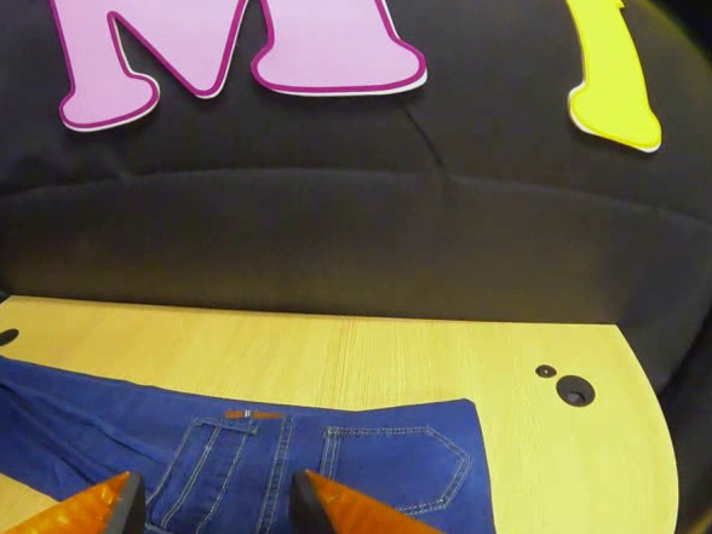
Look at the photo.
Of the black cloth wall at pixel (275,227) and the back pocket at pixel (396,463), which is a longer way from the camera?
the black cloth wall
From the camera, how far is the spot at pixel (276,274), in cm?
about 49.3 centimeters
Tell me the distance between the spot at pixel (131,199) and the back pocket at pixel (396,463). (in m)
about 0.430 meters
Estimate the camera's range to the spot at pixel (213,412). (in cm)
about 35.7 centimeters
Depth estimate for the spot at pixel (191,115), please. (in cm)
about 33.8 centimeters
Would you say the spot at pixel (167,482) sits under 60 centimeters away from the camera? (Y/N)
Y
